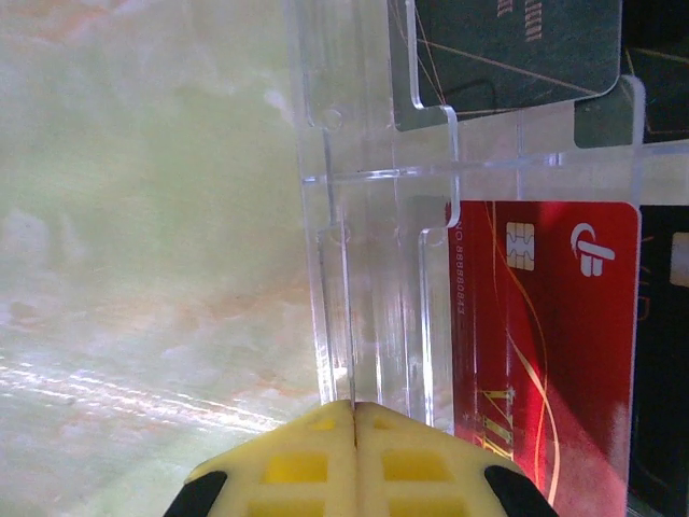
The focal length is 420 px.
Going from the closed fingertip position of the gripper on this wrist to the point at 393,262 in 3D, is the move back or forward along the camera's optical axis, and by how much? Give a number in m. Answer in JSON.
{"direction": "forward", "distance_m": 0.055}

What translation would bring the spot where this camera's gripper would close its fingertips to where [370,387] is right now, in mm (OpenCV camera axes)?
(7, 11, 62)

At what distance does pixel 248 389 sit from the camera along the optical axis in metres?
0.148

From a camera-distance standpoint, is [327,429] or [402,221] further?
[402,221]

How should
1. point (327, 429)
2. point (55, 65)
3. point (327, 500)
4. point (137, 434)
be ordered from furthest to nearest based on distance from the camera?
point (137, 434)
point (55, 65)
point (327, 429)
point (327, 500)

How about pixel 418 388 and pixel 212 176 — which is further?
pixel 418 388

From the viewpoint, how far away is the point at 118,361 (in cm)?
13.9

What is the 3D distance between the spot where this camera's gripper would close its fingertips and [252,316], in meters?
0.063

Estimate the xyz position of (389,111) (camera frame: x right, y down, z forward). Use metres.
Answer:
(0.014, -0.049, 0.139)

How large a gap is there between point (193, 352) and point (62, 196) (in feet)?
0.209

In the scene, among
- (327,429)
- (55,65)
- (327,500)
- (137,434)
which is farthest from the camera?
(137,434)

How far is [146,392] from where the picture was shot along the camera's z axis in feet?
0.466

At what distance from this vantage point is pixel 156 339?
0.140 m

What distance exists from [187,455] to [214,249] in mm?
75

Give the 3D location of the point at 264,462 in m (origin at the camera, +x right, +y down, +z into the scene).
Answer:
(-0.014, 0.033, 0.068)

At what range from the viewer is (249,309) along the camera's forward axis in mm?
143

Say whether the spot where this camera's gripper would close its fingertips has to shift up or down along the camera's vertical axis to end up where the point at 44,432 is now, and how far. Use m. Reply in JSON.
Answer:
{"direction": "down", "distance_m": 0.022}

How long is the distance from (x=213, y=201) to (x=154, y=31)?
5.3 cm

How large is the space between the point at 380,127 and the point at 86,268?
0.105m

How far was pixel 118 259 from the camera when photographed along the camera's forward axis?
133mm

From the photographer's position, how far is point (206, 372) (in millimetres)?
144

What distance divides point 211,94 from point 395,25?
0.206 ft

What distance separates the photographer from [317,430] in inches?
3.05

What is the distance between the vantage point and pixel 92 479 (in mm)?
144

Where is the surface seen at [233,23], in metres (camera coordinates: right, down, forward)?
(-0.035, -0.072, 0.127)

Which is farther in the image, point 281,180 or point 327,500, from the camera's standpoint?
point 281,180

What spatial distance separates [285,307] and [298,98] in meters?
0.069
